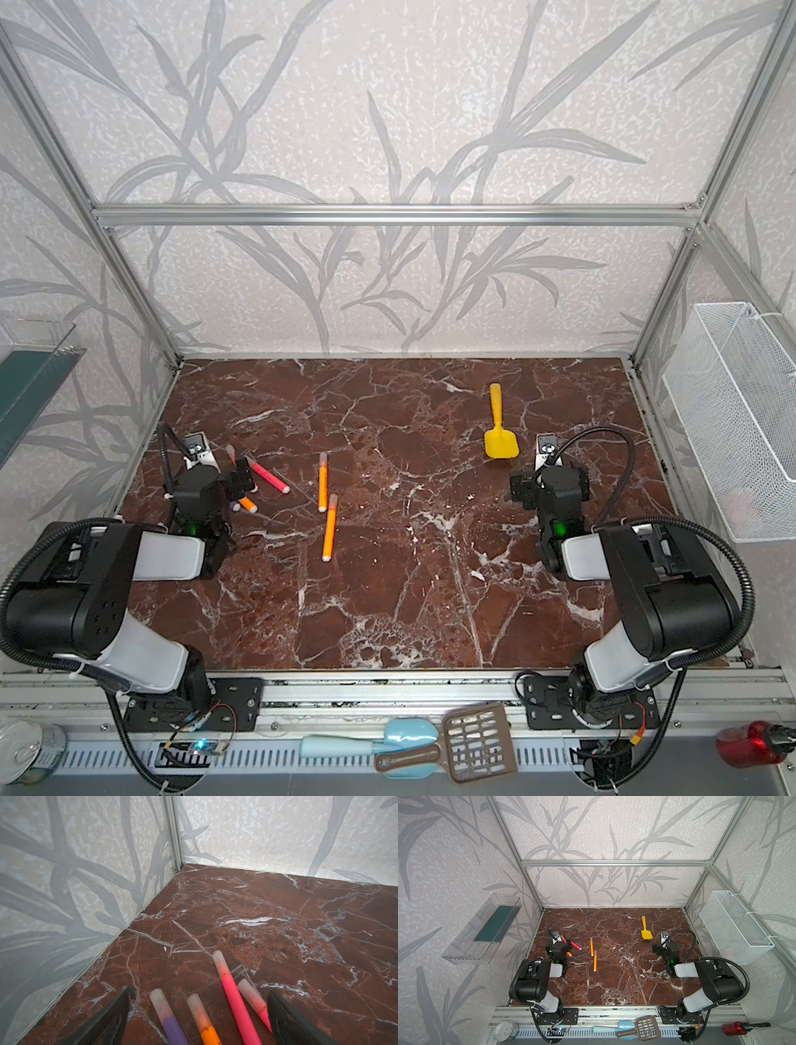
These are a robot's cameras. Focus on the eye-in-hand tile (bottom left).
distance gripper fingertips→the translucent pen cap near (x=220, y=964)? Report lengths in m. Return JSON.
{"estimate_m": 0.101}
